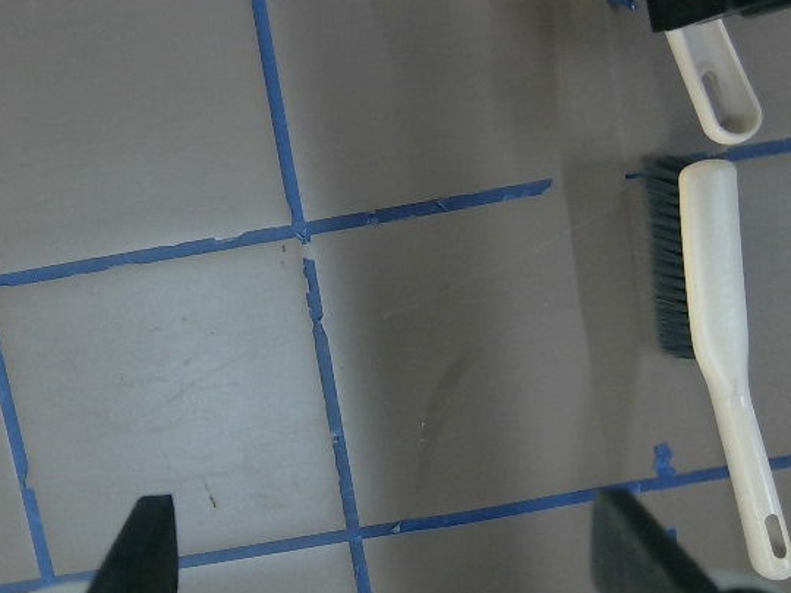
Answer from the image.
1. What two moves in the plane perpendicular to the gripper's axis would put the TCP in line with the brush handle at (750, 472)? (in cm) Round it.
right: 27 centimeters / down: 11 centimeters
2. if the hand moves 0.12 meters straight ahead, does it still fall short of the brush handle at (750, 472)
yes
